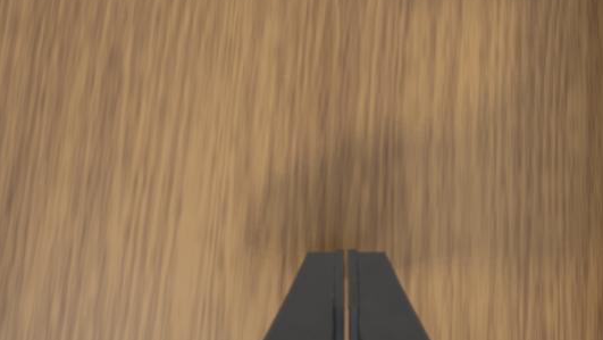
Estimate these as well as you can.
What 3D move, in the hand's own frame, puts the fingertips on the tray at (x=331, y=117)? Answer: left 4 millimeters, then up 35 millimeters, then forward 23 millimeters
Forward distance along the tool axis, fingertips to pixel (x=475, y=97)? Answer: about 33 millimeters
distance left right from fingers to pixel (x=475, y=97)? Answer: right 40 millimeters
